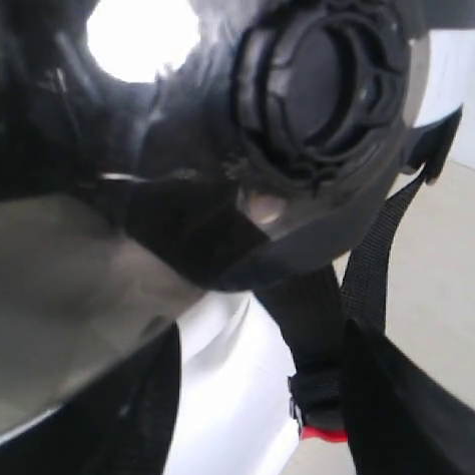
up-down alignment to the round visor pivot located at 323,86, tool frame: Up by 6 centimeters.
the black chin strap located at 312,322 left/right of gripper: Right.
lateral correction for the round visor pivot located at 323,86: Right by 1 centimeter.
